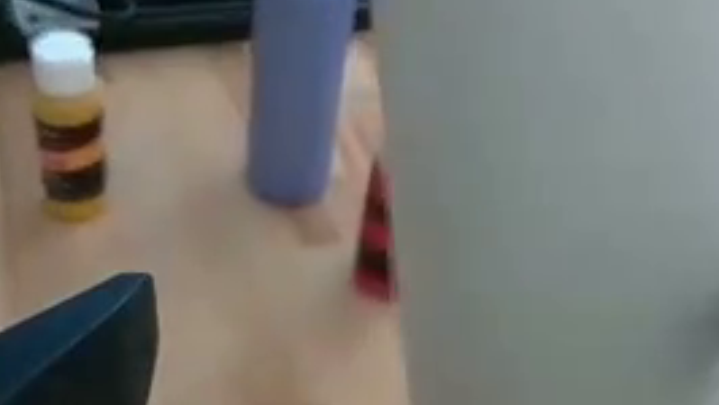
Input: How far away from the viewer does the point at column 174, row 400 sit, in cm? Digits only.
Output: 39.4
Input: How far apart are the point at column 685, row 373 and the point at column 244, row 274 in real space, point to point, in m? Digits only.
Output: 0.366
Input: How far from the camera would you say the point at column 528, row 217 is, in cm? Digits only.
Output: 9.2
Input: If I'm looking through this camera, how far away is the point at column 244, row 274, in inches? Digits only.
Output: 17.9
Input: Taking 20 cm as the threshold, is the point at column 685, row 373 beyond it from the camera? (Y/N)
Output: N.
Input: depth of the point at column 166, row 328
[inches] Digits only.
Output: 16.6
